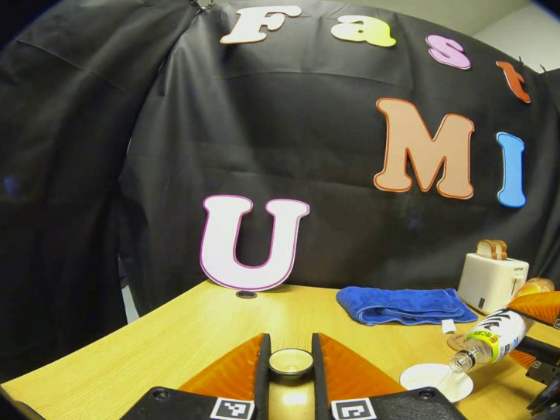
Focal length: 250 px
How far is pixel x=290, y=117 from me, looking through this camera, in cm? -> around 69.1cm
What's the depth to pixel x=227, y=186, in cm? -> around 71.3cm
From the camera, how far is pixel x=221, y=59, in cm? -> around 70.6cm
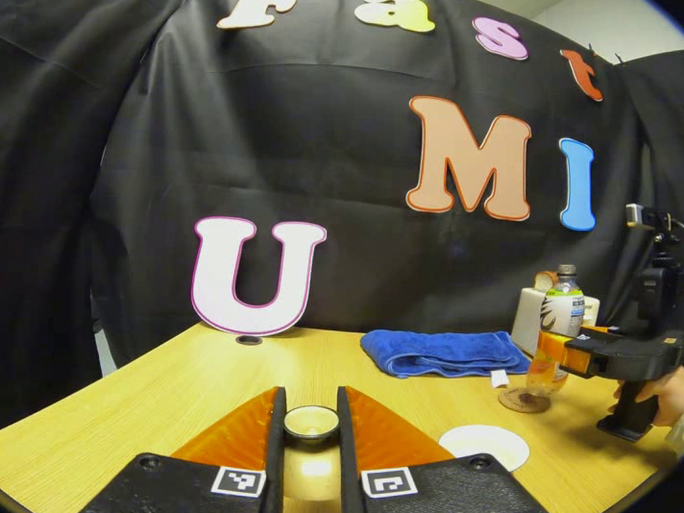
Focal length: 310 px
How far is pixel x=213, y=67 from me, looking through this camera, in cm? -> around 62.1cm
What's the depth to pixel x=232, y=442, in cm? -> around 9.1cm
From the camera, how far is pixel x=512, y=170, in cm? -> around 66.1cm
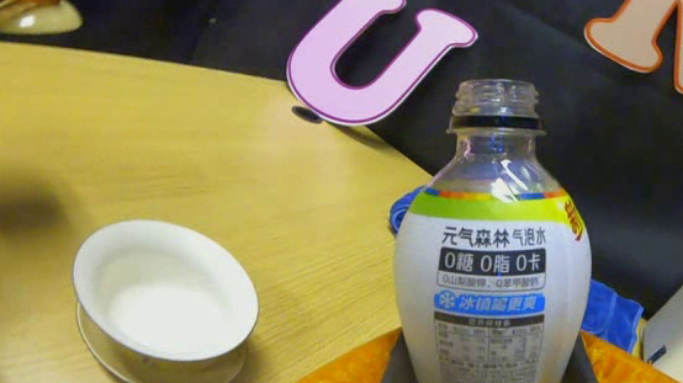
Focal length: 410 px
How far is pixel x=206, y=8 from me, looking through this camera, in cm? -> around 78.1cm
What's the depth to pixel x=633, y=323, in cm? -> around 40.2cm
From the camera, how far is pixel x=322, y=309, in cm? -> around 28.3cm
